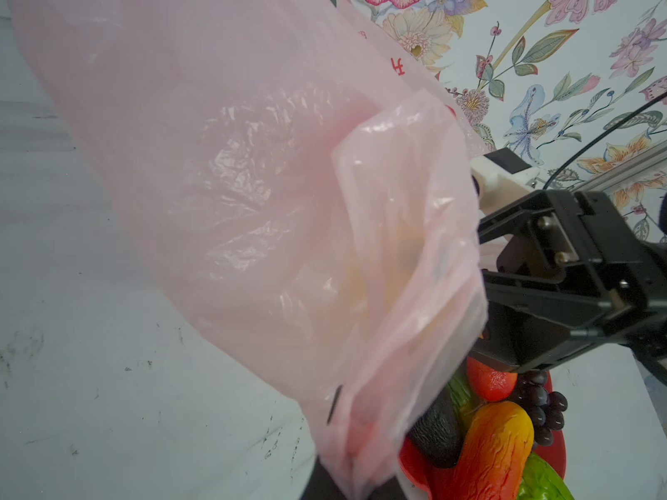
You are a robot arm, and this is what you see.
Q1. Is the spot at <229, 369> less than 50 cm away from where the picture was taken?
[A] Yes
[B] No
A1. [A]

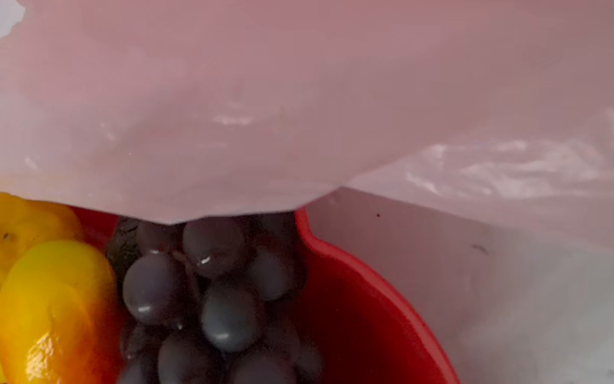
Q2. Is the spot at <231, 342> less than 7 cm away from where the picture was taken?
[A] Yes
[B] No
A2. [B]

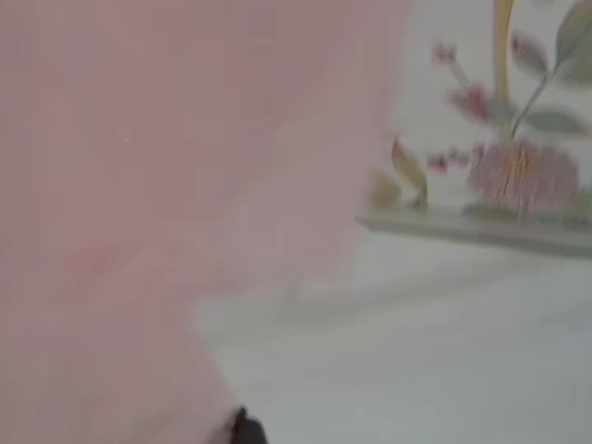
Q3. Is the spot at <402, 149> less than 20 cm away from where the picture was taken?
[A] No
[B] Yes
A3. [A]

